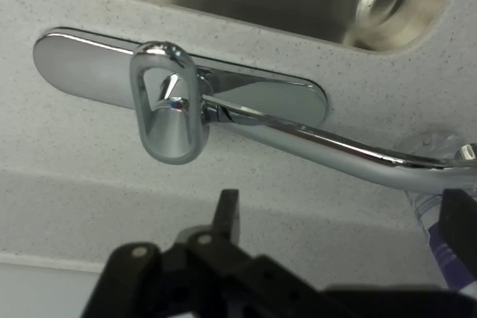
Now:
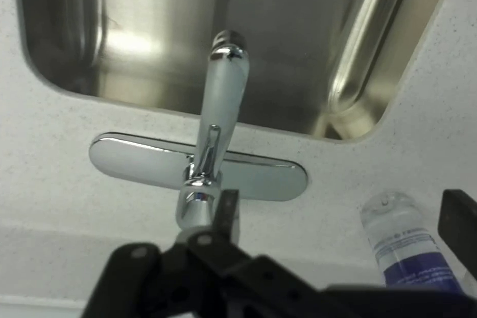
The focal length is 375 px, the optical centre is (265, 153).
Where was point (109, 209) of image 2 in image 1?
[70, 142]
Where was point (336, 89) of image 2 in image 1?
[366, 1]
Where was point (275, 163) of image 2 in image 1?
[285, 80]
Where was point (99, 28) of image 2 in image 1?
out of view
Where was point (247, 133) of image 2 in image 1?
[248, 34]
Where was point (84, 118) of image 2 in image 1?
[21, 4]
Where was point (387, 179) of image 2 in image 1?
[433, 110]
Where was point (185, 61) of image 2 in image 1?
out of view
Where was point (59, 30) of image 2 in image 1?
out of view
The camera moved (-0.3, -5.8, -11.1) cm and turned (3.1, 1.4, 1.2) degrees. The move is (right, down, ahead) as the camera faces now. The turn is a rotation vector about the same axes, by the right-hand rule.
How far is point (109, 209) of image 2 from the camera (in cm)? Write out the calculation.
In image 1: (70, 142)
Lens distortion: small
With the camera's turn undone = (70, 142) rotated by (-3.1, -1.4, -1.2) degrees = (58, 167)
Disparity in x = 58 - 109 = -51 px
Pixels from centre = 58 - 265 = -207 px
Depth = (focal length * move right - pixels from centre * move ahead) / disparity = (375 * (-0.3) - (-207) * (-11.1)) / (-51) = (-112.5 - 2297.7) / (-51) = -2410.2 / (-51) = 47.3 cm
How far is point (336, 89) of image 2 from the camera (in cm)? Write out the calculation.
In image 1: (366, 1)
Lens distortion: small
With the camera's turn undone = (366, 1) rotated by (-3.1, -1.4, -1.2) degrees = (351, 23)
Disparity in y = 23 - 89 = -66 px
Pixels from centre = 23 - 153 = -130 px
Depth = (focal length * move down - pixels from centre * move ahead) / disparity = (375 * (-5.8) - (-130) * (-11.1)) / (-66) = (-2175 - 1443) / (-66) = -3618 / (-66) = 54.8 cm
